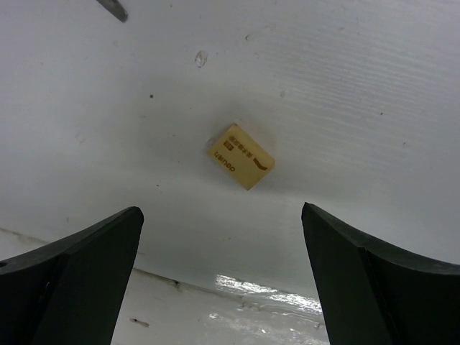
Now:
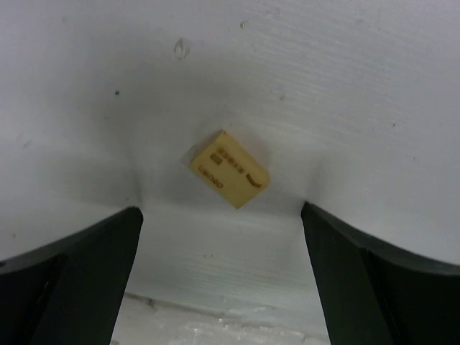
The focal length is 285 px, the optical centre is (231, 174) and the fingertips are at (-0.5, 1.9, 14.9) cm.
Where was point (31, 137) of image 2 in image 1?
[86, 135]
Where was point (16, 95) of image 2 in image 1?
[76, 103]
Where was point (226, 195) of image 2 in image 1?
[237, 178]
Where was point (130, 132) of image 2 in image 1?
[161, 127]
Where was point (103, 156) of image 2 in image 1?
[139, 147]
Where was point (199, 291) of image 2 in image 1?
[218, 274]
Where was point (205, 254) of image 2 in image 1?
[223, 237]
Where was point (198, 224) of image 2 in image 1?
[216, 207]
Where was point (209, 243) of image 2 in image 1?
[226, 225]
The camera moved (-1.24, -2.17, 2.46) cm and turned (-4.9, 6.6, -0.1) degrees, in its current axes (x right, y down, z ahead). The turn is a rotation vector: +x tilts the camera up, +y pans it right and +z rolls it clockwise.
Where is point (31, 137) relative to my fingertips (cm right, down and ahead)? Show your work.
Same point in image 1: (86, 135)
Lens distortion: small
Without the rotation = (86, 135) rotated by (4.9, -6.6, 0.1) degrees = (39, 106)
Shift in y = 106 - 137 = -31 px
Pixels from centre = 106 - 174 = -68 px
Depth = (focal length * move down - pixels from centre * move ahead) / shift = (285 * (-2.17) - (-68) * 2.46) / (-31) = (-618.45 - (-167.28)) / (-31) = -451.17 / (-31) = 14.6 cm
Right of the camera = (x - centre x) * depth / focal length = (31 - 231) * 14.6 / 285 = -10.2 cm
Down from the camera = (y - centre y) * depth / focal length = (137 - 174) * 14.6 / 285 = -1.9 cm
From the fingertips = (right, down, depth) - fingertips = (-10.2, -1.9, 14.6) - (-0.5, 1.9, 14.9) = (-9.7, -3.8, -0.3) cm
Would closing now pinch that exact spot? no
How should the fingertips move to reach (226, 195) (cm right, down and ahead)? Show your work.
Same point in image 1: (237, 178)
Lens distortion: small
Without the rotation = (237, 178) rotated by (4.9, -6.6, 0.1) degrees = (204, 154)
Shift in y = 154 - 195 = -41 px
Pixels from centre = 154 - 174 = -20 px
Depth = (focal length * move down - pixels from centre * move ahead) / shift = (285 * (-2.17) - (-20) * 2.46) / (-41) = (-618.45 - (-49.2)) / (-41) = -569.25 / (-41) = 13.9 cm
Right of the camera = (x - centre x) * depth / focal length = (226 - 231) * 13.9 / 285 = -0.2 cm
Down from the camera = (y - centre y) * depth / focal length = (195 - 174) * 13.9 / 285 = 1.0 cm
From the fingertips = (right, down, depth) - fingertips = (-0.2, 1.0, 13.9) - (-0.5, 1.9, 14.9) = (0.3, -0.9, -1.0) cm
Would closing now pinch that exact spot? maybe
